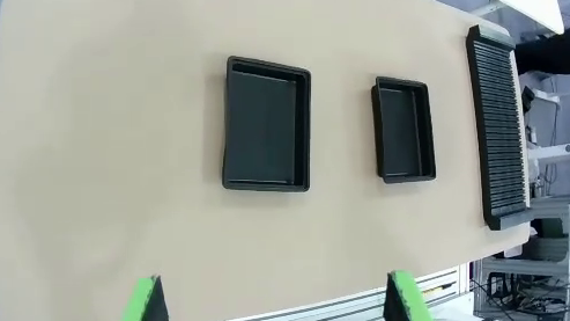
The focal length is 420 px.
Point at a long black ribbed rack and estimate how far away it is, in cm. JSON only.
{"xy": [489, 49], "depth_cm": 92.3}
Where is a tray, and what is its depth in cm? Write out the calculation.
Pixel: (268, 95)
Edges: (264, 191), (270, 63)
Apparent size = sqrt((270 - 264)^2 + (191 - 63)^2) = 128 px
Real size: about 18.9 cm
Distance from the camera = focal length * real size / apparent size = 420 * 18.9 / 128 = 62.0 cm
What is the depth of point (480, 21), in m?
0.954
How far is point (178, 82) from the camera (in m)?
0.572
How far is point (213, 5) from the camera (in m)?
0.607
